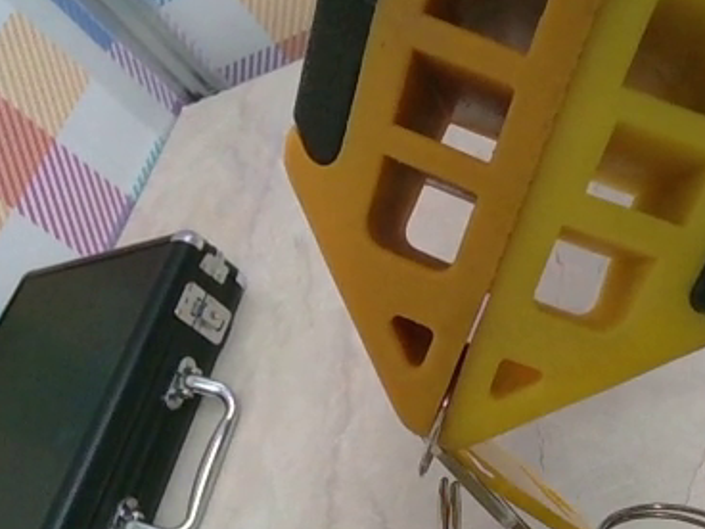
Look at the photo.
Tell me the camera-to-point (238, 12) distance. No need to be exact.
83 centimeters
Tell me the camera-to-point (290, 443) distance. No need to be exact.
44 centimeters
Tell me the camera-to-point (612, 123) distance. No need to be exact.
7 centimeters
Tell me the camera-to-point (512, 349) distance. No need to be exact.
8 centimeters
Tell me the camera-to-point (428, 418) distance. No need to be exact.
9 centimeters
